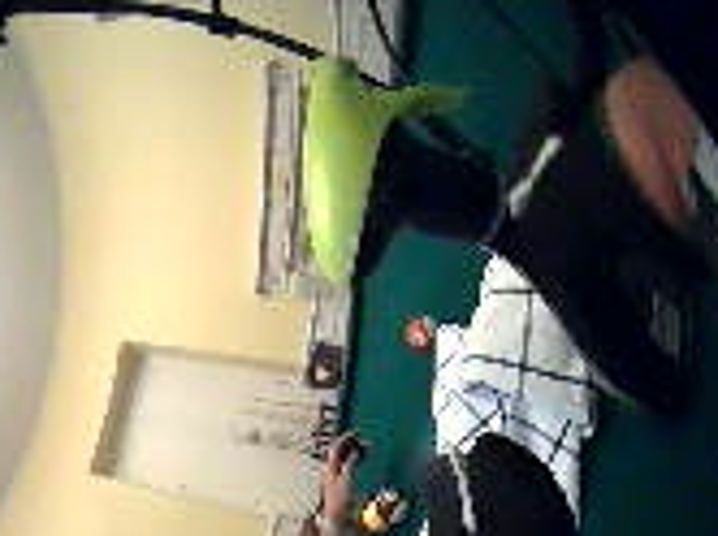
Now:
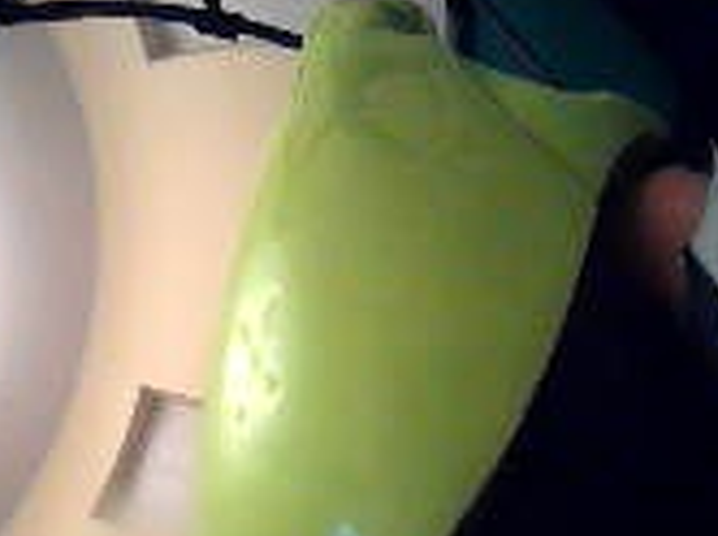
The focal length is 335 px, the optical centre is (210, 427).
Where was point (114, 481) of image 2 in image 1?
[106, 436]
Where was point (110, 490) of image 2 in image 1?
[103, 445]
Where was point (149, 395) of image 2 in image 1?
[130, 349]
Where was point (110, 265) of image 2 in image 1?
[77, 225]
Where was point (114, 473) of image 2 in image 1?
[105, 428]
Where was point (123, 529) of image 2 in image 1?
[121, 479]
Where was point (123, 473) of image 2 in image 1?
[114, 426]
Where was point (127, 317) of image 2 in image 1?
[100, 275]
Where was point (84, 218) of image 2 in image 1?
[46, 181]
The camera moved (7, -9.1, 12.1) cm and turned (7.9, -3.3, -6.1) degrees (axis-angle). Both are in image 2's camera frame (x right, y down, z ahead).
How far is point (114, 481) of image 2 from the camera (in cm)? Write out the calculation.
In image 1: (106, 436)
Lens distortion: small
Without the rotation = (106, 436) rotated by (-7.9, 3.3, 6.1) degrees = (123, 472)
Parallax in x = 123 - 114 = 9 px, too small to triangulate
Depth by eye ≈ 341.3 cm
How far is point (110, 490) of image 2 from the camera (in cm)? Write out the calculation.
In image 1: (103, 445)
Lens distortion: small
Without the rotation = (103, 445) rotated by (-7.9, 3.3, 6.1) degrees = (119, 481)
Parallax in x = 119 - 110 = 9 px, too small to triangulate
Depth by eye ≈ 338.5 cm
